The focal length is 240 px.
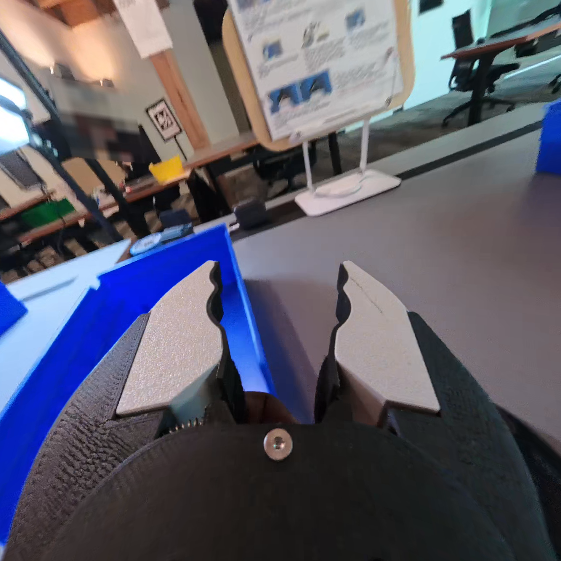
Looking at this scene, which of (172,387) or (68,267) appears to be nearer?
(172,387)

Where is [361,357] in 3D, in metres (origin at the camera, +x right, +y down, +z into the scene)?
(0.025, 0.023, 0.072)

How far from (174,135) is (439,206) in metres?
2.83

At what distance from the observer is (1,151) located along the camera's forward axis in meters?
0.55

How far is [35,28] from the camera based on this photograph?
11.808 feet

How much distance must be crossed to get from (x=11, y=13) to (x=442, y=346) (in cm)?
615.2

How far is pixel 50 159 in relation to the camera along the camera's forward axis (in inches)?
24.81

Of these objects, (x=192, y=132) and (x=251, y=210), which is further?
(x=192, y=132)

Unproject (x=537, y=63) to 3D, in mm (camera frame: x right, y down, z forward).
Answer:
(4093, -3448, 3766)

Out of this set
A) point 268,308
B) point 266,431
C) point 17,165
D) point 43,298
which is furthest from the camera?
point 17,165

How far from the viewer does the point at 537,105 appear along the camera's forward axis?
2.182 feet

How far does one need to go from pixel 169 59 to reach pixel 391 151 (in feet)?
8.02

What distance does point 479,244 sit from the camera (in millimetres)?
325

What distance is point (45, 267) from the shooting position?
2371 mm

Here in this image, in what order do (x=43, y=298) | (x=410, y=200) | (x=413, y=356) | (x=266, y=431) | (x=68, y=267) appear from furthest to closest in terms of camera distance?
1. (x=68, y=267)
2. (x=43, y=298)
3. (x=410, y=200)
4. (x=413, y=356)
5. (x=266, y=431)

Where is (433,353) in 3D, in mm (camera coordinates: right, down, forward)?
(47, 22, 73)

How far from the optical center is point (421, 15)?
365.7 cm

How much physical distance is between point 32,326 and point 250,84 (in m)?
0.61

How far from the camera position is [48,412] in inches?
8.54

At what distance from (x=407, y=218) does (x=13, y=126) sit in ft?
2.79

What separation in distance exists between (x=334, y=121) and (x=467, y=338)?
0.45 m

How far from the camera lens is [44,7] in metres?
3.89

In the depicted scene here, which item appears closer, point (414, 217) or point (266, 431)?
point (266, 431)
